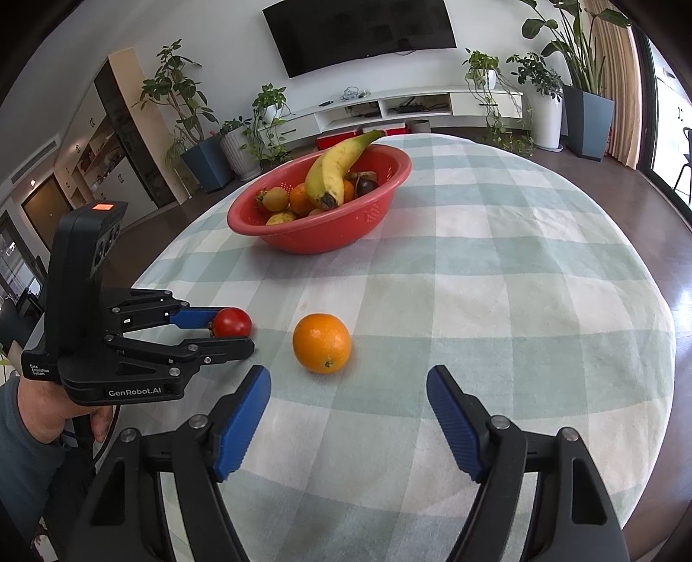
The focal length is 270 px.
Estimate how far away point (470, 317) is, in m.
0.162
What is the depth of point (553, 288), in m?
0.153
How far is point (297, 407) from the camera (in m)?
0.156
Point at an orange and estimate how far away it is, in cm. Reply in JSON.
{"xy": [321, 343], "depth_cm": 14.9}
